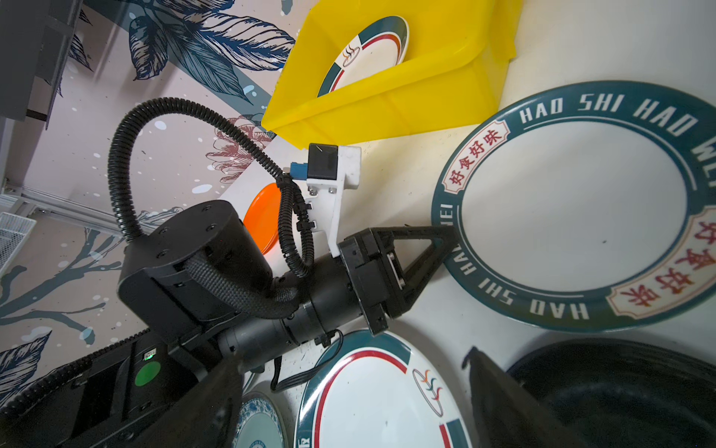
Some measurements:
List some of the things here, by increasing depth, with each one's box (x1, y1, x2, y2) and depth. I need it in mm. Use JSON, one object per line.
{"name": "blue patterned plate", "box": [432, 81, 716, 332], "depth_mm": 183}
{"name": "yellow plastic bin", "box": [262, 0, 522, 148], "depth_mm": 216}
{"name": "white plate with red stripe", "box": [295, 330, 472, 448], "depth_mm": 236}
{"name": "white plate with red stripe", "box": [318, 16, 409, 97], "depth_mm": 419}

